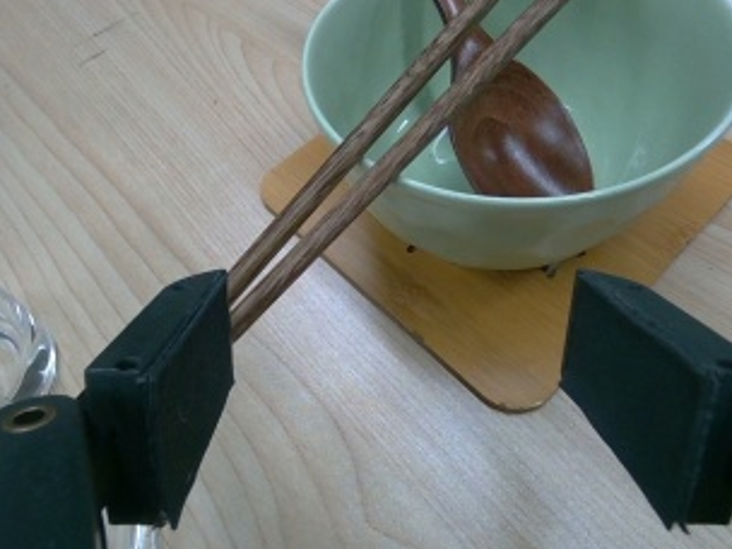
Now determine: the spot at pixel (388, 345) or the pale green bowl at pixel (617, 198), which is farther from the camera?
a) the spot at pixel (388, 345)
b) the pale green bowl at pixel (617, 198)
a

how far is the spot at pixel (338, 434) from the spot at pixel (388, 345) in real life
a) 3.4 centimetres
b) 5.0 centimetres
a

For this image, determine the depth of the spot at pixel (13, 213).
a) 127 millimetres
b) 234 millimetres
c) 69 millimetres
b

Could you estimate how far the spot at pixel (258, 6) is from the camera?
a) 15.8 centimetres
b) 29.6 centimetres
b

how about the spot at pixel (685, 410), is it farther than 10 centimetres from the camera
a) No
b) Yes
a

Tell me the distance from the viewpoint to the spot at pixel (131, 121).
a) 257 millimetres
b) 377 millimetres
a

